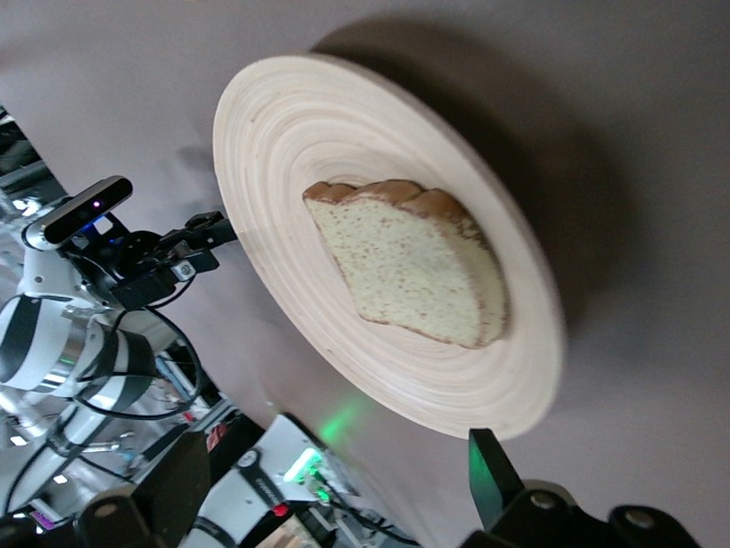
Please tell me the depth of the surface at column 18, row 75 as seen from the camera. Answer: 85.0cm
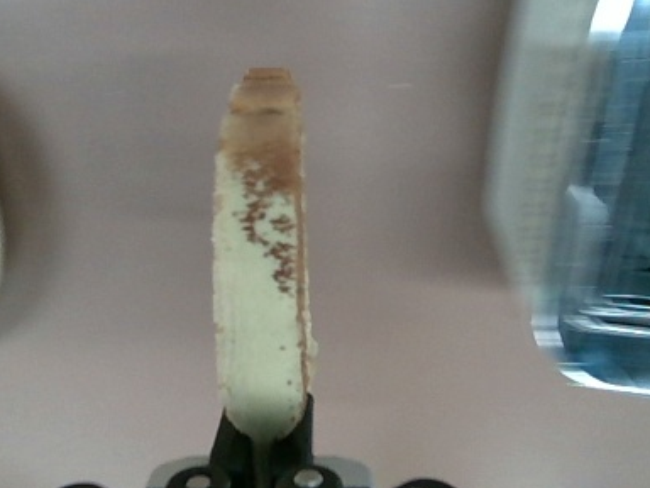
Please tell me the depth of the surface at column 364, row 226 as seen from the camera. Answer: 50.9cm
